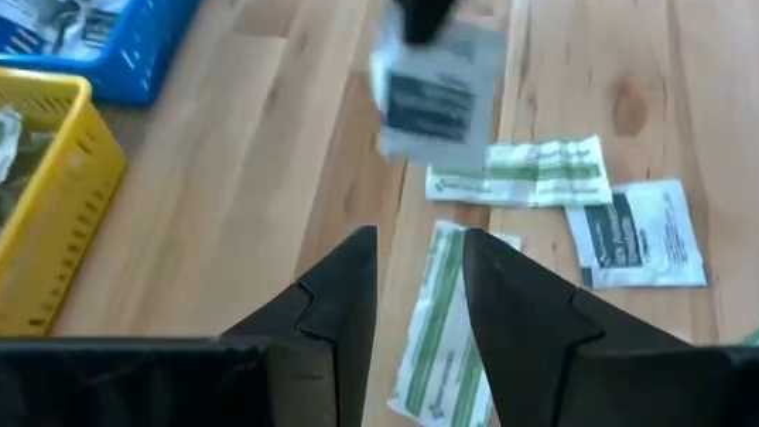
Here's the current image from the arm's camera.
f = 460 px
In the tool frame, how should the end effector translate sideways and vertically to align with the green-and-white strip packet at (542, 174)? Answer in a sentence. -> The sideways and vertical offset from the gripper's axis to the green-and-white strip packet at (542, 174) is 6.7 centimetres to the right and 2.0 centimetres down.
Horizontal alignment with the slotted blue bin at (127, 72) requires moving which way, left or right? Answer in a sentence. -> To line up with the slotted blue bin at (127, 72), the gripper must shift left.
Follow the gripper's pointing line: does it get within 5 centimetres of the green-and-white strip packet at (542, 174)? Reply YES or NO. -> NO
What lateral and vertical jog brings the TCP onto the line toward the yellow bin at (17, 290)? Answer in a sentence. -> Centering the claw on the yellow bin at (17, 290) means moving it 16.4 centimetres to the left and 5.4 centimetres down.
